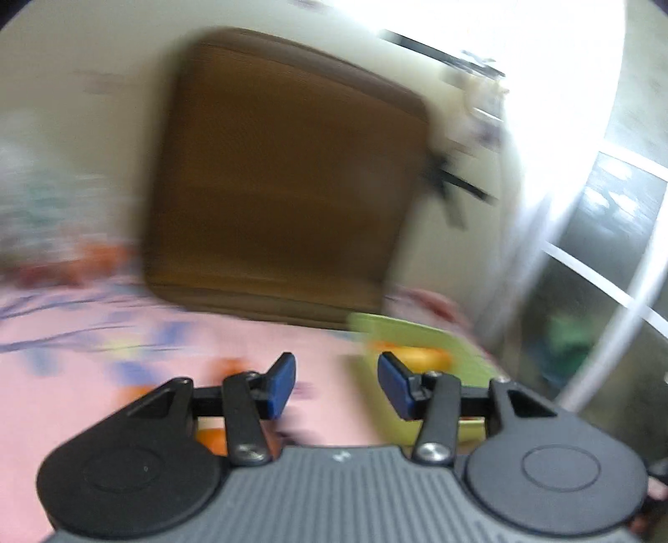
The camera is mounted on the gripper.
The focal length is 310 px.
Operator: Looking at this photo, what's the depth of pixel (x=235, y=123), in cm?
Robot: 30.4 cm.
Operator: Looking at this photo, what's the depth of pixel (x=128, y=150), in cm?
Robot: 27.5 cm.
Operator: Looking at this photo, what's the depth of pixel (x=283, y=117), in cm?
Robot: 32.1 cm.
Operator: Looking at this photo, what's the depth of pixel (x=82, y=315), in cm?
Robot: 21.9 cm.
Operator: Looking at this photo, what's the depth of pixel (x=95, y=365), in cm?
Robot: 18.4 cm.
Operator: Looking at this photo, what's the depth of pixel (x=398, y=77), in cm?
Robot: 35.8 cm.
